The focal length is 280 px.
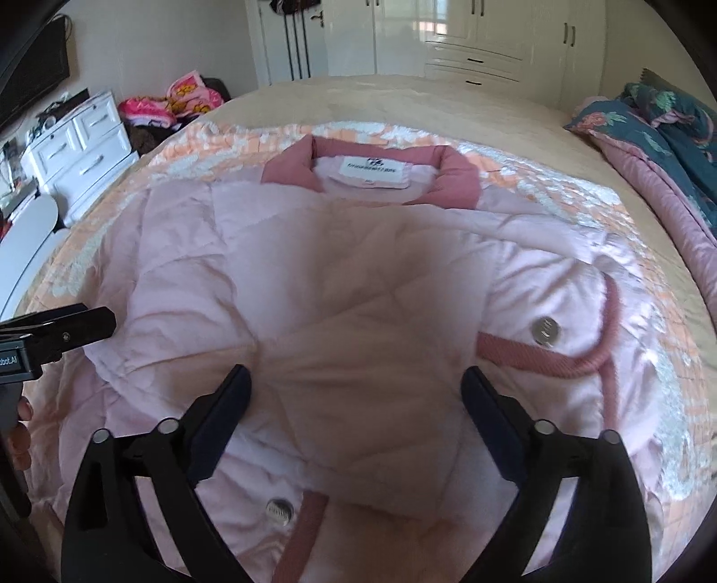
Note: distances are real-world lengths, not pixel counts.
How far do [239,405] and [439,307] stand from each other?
0.313 ft

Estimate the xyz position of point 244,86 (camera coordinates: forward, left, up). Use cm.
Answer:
(212.3, 118.7, 220.6)

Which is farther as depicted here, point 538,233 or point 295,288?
point 538,233

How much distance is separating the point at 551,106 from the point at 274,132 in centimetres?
245.8

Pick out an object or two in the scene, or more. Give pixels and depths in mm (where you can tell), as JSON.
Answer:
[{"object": "darker pink collar", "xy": [456, 179], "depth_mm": 243}, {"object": "dark floral quilt", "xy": [663, 134]}, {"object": "snap button", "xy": [544, 331], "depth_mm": 103}, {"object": "white label", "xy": [374, 171], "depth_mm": 279}]

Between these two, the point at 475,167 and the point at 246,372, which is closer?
the point at 246,372

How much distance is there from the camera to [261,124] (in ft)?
1.742

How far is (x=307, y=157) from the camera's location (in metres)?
0.270

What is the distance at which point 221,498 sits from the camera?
0.335 feet

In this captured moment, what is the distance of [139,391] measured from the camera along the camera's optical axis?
9.7 centimetres

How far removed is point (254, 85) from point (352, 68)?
134.4 cm

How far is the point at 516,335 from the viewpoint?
0.110m

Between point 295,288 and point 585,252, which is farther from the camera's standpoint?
point 585,252

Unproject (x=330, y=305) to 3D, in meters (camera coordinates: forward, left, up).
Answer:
(0.122, 0.012, -0.005)

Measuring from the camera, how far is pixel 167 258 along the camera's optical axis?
13.9 centimetres

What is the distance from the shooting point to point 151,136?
3.142 ft

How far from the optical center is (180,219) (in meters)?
0.162

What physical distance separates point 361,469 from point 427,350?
0.057m
